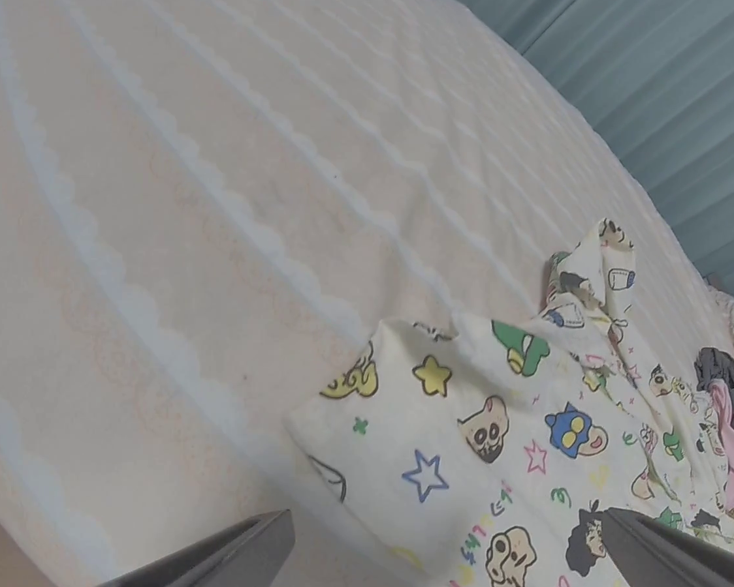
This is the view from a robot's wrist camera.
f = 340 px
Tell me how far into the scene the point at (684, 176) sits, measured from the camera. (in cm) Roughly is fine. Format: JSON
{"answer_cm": 101}
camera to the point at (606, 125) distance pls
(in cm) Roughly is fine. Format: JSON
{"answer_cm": 113}
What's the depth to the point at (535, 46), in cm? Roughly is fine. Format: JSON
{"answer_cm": 114}
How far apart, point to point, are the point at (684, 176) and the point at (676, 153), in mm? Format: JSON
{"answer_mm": 105}
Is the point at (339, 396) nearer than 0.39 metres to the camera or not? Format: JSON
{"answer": true}
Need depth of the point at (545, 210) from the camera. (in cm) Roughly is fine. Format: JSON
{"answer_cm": 38}
